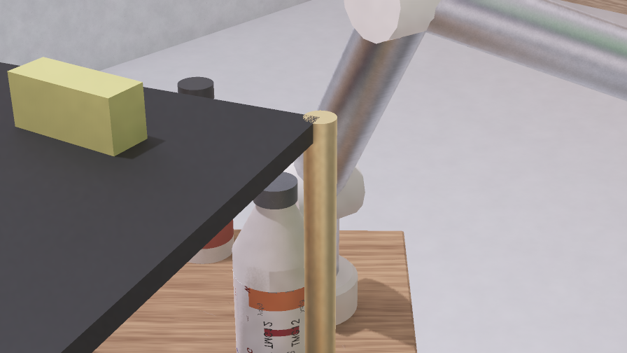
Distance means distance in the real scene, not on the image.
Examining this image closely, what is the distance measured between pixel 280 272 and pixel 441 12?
196mm

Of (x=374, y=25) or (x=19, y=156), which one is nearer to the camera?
(x=19, y=156)

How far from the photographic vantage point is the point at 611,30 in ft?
2.07

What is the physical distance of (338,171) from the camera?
0.75m

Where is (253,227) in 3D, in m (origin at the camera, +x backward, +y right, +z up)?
(-0.683, -0.039, -0.033)

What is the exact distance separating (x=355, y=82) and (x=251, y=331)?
18.2 centimetres

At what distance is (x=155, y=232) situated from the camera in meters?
0.48

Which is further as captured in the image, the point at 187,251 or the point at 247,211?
the point at 247,211

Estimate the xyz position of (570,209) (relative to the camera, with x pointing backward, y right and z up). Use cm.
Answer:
(-264.7, 65.7, -8.3)

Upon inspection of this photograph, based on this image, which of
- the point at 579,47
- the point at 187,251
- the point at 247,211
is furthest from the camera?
the point at 247,211

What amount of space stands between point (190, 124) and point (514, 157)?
95.08 inches

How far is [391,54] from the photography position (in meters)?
0.66

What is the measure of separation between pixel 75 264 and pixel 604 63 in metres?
0.35

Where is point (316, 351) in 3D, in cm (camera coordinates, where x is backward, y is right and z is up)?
(-66.0, 0.2, -11.2)

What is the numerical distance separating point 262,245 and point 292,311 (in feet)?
0.17

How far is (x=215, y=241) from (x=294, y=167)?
0.526 feet

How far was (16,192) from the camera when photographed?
0.52 meters

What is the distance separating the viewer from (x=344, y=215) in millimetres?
800

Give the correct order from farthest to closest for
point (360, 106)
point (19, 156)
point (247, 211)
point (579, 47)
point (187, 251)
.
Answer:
point (247, 211) > point (360, 106) > point (579, 47) > point (19, 156) > point (187, 251)

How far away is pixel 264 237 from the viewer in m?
0.68

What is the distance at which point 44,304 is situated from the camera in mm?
426

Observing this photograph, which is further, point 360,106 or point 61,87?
point 360,106

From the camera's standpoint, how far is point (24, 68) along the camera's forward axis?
576 mm
